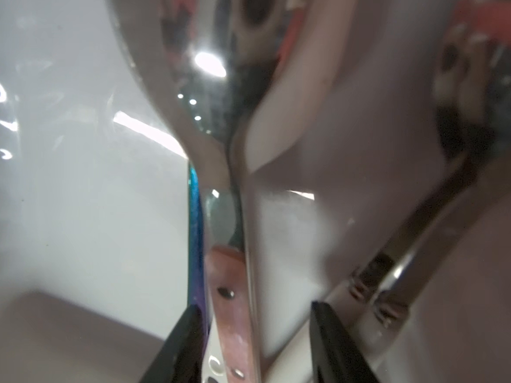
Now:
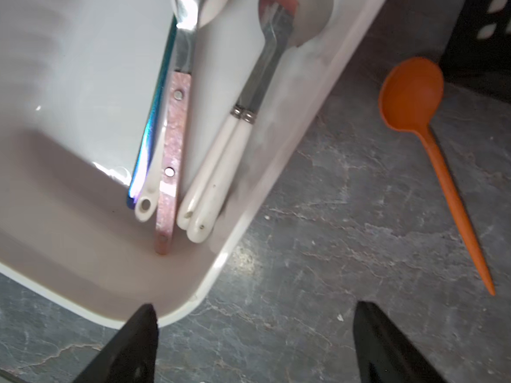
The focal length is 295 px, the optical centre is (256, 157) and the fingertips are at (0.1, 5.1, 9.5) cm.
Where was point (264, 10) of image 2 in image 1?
[431, 86]
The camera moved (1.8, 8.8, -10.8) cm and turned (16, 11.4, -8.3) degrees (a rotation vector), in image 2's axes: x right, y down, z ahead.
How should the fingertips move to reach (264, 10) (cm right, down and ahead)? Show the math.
In image 1: (431, 86)
Lens distortion: small
Corrected for the turn = (431, 86) rotated by (-16, -11.4, 8.3) degrees = (359, 191)
Disparity in y = 191 - 10 = 181 px
Pixels from centre = 191 - 157 = 34 px
Depth = (focal length × move down - pixels from centre × move ahead) / disparity = (295 × 8.8 - 34 × (-10.8)) / 181 = (2596 - (-367.2)) / 181 = 2963.2 / 181 = 16.4 cm
Right of the camera ≈ 0.4 cm
Down from the camera ≈ -7.6 cm
Offset = (right, down, depth) - fingertips = (0.4, -7.6, 16.4) - (0.1, 5.1, 9.5) = (0.3, -12.7, 6.9) cm
Between the fingers? no
